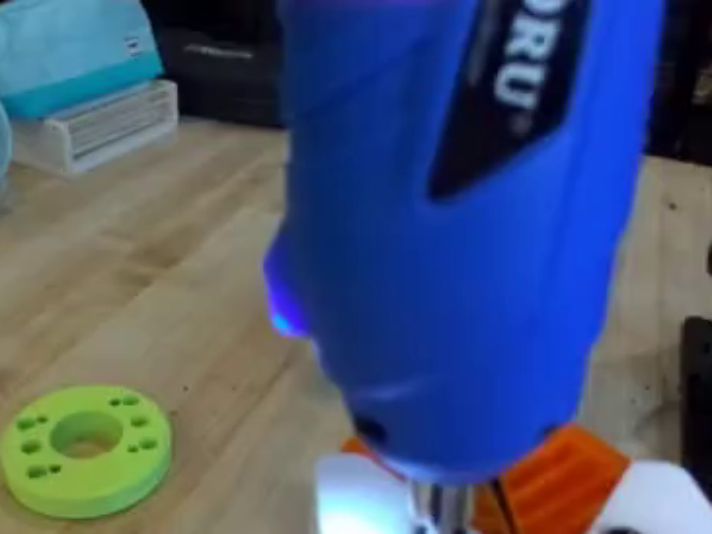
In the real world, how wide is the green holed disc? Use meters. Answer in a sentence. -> Measured across, the green holed disc comes to 0.089 meters.
